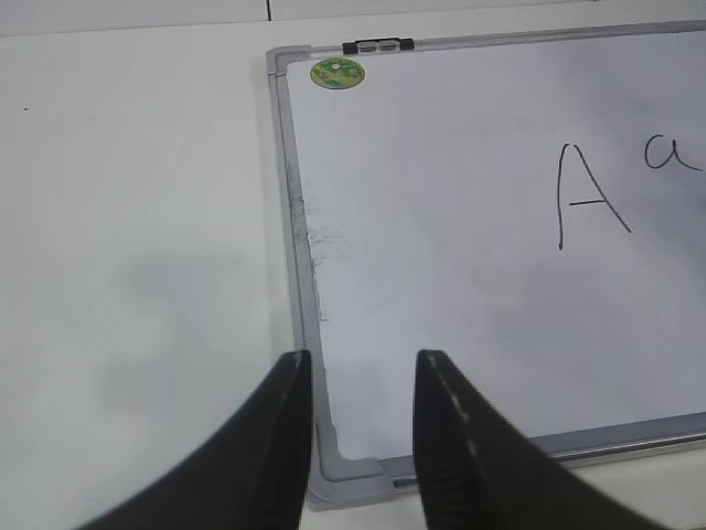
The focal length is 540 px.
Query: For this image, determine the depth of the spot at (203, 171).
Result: 460 millimeters
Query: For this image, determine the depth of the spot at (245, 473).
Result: 73 millimeters
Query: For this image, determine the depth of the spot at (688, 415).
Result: 324 millimeters
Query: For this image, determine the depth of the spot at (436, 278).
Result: 385 millimeters
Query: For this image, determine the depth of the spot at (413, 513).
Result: 293 millimeters
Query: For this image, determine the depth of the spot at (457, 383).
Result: 100 millimeters
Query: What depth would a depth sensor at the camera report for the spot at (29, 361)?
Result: 347 millimeters
